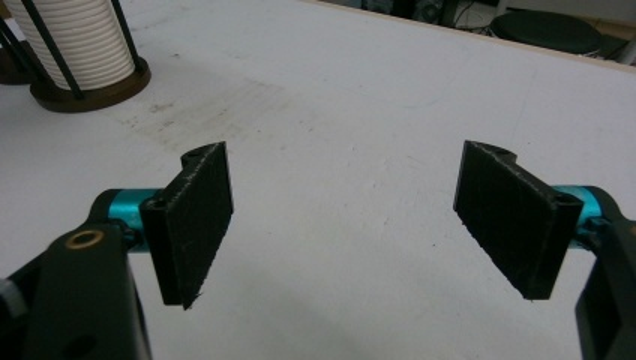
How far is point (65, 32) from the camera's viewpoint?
0.900 feet

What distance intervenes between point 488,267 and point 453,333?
48 mm

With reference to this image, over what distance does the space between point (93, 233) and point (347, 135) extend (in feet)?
0.736

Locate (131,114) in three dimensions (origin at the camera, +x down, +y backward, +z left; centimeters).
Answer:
(-6.0, -30.1, 17.3)

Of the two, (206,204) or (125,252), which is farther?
(206,204)

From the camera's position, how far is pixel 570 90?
0.325 metres

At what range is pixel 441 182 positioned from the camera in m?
0.235

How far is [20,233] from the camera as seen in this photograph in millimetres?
206

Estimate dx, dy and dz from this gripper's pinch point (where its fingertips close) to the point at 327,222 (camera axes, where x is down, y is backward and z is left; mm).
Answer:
(21, -98, 2)

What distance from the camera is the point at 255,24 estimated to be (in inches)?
18.15

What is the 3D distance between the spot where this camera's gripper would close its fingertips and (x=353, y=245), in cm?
9.3

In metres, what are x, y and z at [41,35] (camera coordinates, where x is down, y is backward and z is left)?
(-0.118, -0.264, 0.225)

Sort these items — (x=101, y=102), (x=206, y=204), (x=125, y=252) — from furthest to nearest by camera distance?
(x=101, y=102) > (x=206, y=204) > (x=125, y=252)

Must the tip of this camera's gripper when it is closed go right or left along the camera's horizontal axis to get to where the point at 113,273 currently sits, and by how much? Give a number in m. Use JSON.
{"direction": "left", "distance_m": 0.045}

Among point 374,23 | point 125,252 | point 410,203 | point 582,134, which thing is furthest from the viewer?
point 374,23

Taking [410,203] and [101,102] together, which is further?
[101,102]

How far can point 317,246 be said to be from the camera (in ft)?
0.649

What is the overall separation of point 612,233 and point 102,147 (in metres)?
0.313

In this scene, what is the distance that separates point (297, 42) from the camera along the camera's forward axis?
1.361ft

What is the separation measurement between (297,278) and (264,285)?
0.73 inches

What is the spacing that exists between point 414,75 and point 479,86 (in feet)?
0.215

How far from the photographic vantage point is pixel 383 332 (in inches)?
6.37

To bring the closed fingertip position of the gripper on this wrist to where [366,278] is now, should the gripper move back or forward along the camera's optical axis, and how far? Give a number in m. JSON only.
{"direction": "forward", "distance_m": 0.070}

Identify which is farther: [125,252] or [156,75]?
[156,75]

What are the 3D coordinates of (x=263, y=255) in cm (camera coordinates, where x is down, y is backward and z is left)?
(4.5, -19.4, 3.2)

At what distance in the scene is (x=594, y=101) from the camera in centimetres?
31.2

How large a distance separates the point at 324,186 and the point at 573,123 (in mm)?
234
